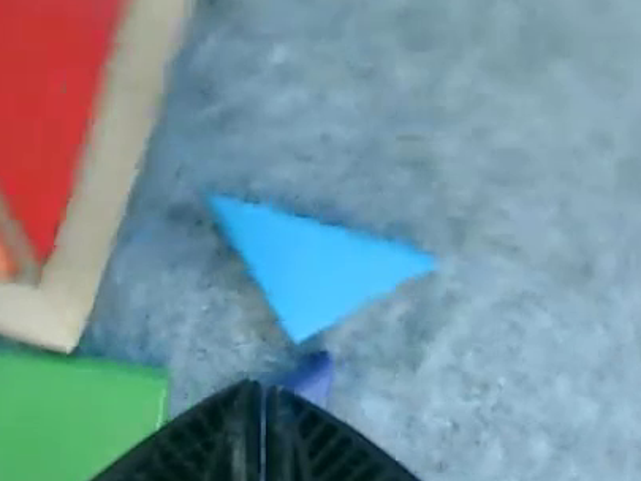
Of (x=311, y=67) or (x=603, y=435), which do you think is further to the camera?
(x=603, y=435)

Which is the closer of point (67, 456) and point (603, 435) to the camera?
point (67, 456)

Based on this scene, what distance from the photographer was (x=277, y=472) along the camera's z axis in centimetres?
11.4

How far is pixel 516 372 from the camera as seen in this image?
0.523ft

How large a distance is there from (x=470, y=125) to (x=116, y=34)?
2.84 inches

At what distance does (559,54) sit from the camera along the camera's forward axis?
150 mm

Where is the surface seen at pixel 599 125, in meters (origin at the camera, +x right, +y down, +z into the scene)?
(0.059, -0.024, 0.153)

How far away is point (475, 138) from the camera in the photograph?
15.0cm

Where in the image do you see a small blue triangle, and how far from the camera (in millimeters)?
(318, 268), 142 millimeters

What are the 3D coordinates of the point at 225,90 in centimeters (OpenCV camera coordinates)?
(-1.9, -3.0, 14.3)

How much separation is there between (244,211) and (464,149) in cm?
4.8

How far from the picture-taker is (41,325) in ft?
0.447

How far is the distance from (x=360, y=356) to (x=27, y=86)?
8.5cm

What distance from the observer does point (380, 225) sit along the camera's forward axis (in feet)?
0.495

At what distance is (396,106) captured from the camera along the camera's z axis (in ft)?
0.484

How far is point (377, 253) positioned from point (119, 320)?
0.055 metres

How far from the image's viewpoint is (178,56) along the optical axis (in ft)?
0.462
